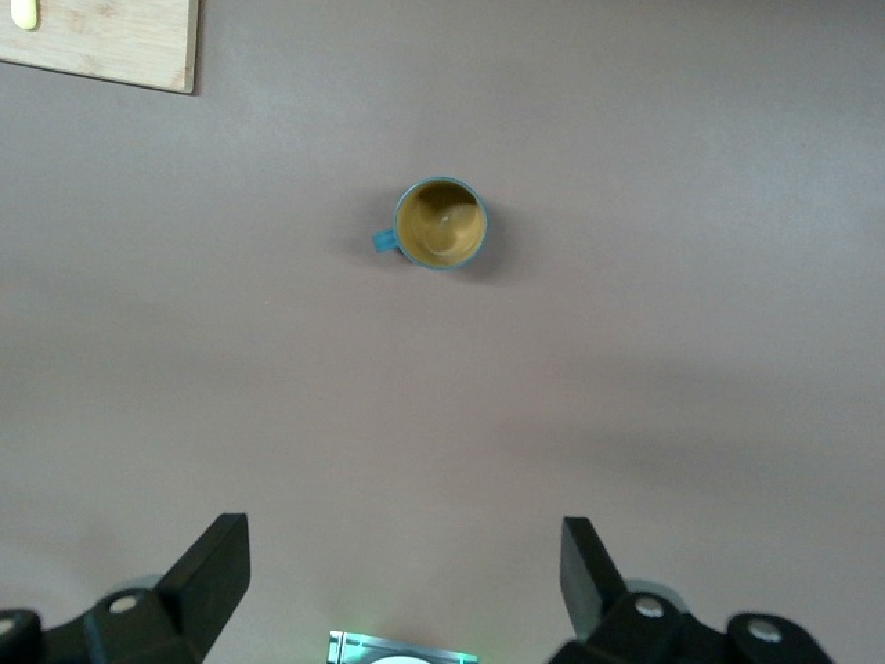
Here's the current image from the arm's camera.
How far off are the gripper fingertips from the cup (meters)? Leave out the unit. Answer: 0.440
